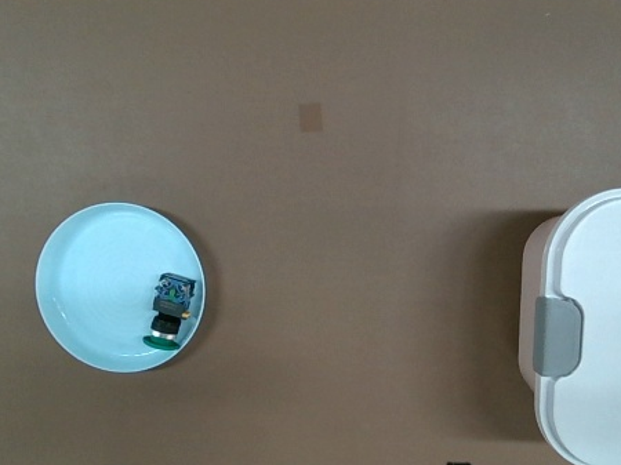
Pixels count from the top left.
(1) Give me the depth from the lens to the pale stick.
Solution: no pale stick in view
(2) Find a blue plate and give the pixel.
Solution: (100, 280)
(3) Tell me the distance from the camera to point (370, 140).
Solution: 57.0 centimetres
